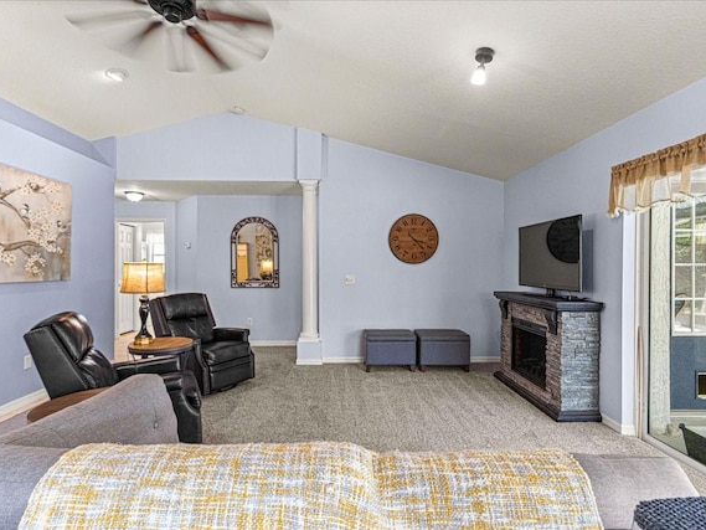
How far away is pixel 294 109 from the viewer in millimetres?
4632

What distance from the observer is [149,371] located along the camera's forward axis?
9.56 feet

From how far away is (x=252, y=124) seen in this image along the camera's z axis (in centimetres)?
533

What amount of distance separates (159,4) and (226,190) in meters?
4.06

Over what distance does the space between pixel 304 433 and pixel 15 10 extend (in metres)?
3.41

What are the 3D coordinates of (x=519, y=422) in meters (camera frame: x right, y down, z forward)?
(1.30, 1.23, 3.42)

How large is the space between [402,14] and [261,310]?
16.3 feet

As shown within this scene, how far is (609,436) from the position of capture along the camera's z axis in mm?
3148

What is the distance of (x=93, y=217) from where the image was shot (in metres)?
4.84

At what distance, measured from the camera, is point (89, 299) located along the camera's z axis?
4788 millimetres

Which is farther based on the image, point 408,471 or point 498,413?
point 498,413

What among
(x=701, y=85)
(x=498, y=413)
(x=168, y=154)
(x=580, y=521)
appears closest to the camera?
(x=580, y=521)

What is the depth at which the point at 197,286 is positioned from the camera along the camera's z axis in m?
6.66

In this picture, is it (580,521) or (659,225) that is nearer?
(580,521)

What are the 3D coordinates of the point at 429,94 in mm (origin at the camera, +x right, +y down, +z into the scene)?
(621, -1374, 3522)

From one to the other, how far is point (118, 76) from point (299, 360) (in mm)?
3516

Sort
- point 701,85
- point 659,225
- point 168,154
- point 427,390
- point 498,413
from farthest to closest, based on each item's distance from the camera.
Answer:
point 168,154 > point 427,390 > point 498,413 > point 659,225 > point 701,85

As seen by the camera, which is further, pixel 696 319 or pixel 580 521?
pixel 696 319

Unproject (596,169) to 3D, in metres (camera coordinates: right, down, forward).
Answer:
(1.95, -0.77, 3.50)

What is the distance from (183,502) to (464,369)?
4679mm

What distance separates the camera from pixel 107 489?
2.47ft

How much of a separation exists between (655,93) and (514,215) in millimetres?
2546

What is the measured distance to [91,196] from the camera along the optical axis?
4780mm
